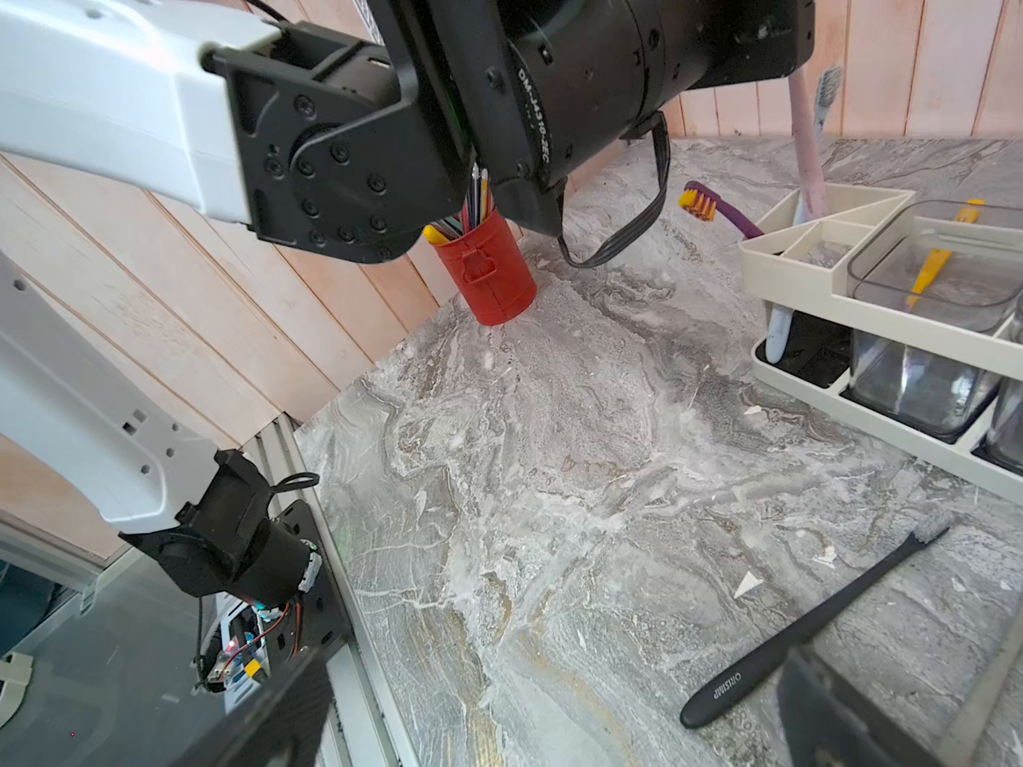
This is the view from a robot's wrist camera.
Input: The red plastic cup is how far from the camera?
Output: 55.2 centimetres
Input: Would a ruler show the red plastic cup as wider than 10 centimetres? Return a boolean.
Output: False
